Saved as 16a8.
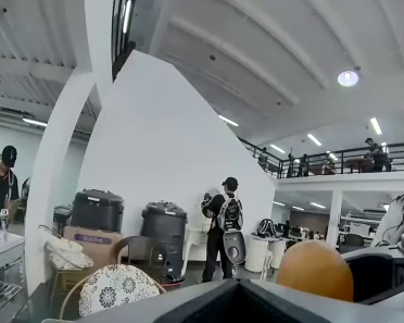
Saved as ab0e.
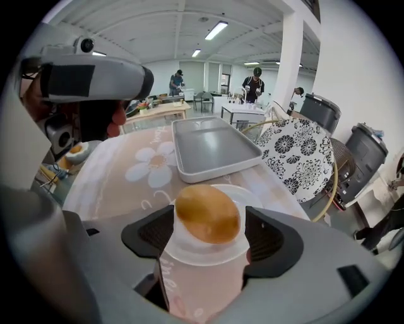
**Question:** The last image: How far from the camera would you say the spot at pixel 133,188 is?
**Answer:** Roughly 0.2 meters from the viewpoint.

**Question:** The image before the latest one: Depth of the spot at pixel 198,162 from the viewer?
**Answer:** The depth is 3.0 meters.

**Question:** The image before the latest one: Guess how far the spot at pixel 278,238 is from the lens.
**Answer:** 2.9 meters from the camera.

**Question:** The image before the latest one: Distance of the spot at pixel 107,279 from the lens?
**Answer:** Estimated at 0.6 meters.

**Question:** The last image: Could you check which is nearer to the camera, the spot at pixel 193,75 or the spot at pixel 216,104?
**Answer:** The spot at pixel 216,104 is closer.

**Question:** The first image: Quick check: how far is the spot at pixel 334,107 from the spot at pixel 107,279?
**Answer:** That's roughly 6.7 meters.

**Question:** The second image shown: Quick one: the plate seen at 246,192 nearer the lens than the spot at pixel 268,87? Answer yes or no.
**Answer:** yes

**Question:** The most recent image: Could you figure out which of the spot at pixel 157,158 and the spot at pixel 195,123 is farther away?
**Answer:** The spot at pixel 195,123 is the farther one.

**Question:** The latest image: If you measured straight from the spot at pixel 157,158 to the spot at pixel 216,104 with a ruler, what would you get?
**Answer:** Close to 4.1 meters.

